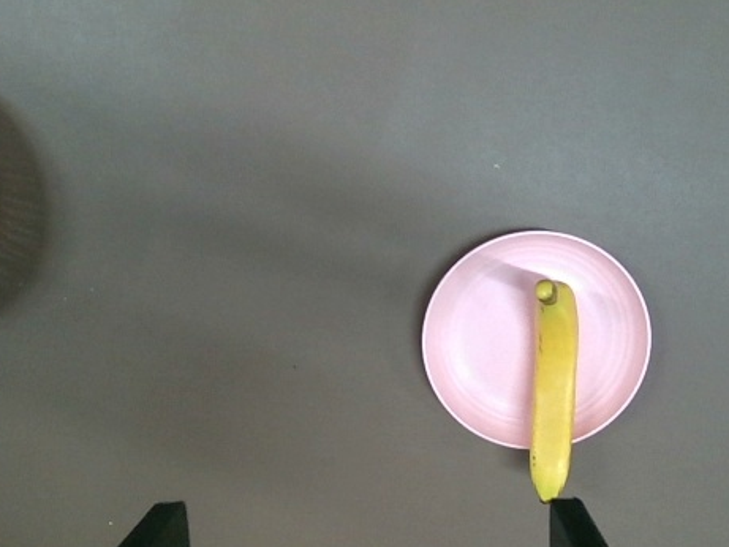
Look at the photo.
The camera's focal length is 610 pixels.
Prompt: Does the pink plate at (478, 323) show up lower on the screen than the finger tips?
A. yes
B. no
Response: B.

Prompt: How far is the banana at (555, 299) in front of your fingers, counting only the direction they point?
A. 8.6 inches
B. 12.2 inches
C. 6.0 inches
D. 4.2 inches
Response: B.

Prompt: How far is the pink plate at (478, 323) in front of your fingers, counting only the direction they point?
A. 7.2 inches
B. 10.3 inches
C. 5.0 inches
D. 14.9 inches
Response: D.

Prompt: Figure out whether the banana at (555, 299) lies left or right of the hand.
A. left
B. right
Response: B.

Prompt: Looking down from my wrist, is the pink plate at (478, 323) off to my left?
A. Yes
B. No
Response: B.

